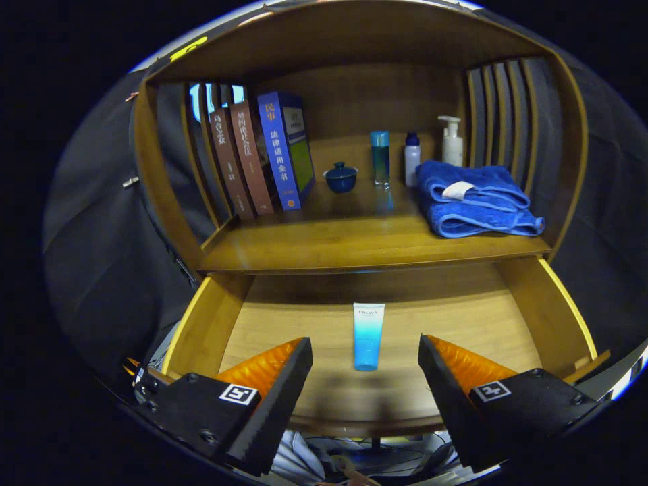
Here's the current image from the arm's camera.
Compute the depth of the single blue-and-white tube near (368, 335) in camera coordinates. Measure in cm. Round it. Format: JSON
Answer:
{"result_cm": 27}
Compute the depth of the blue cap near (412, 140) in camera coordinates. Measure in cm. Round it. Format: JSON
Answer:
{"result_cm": 38}
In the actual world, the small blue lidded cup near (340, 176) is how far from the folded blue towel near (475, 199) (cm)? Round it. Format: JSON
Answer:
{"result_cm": 26}
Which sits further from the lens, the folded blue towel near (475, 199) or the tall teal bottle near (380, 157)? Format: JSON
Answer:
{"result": "tall teal bottle"}
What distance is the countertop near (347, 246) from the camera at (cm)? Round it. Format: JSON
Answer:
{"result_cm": 28}
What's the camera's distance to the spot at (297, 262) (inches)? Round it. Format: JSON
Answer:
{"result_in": 11}
